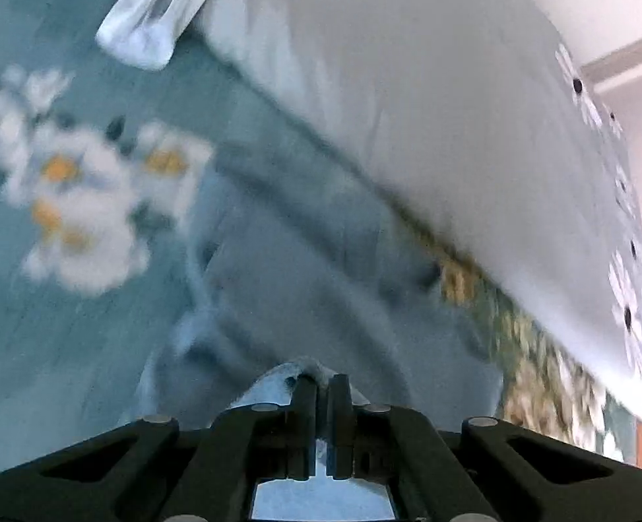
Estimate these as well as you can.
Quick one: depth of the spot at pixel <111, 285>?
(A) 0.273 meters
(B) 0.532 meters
(A)
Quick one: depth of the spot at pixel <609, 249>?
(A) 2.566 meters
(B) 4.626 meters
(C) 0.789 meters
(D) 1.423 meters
(C)
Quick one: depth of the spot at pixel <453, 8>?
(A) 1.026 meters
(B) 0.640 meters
(B)
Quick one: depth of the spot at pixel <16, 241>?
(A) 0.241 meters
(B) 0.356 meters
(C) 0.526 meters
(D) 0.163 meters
(A)
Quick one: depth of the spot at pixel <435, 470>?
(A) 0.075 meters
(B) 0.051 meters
(A)
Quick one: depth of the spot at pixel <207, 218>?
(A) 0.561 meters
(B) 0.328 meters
(B)
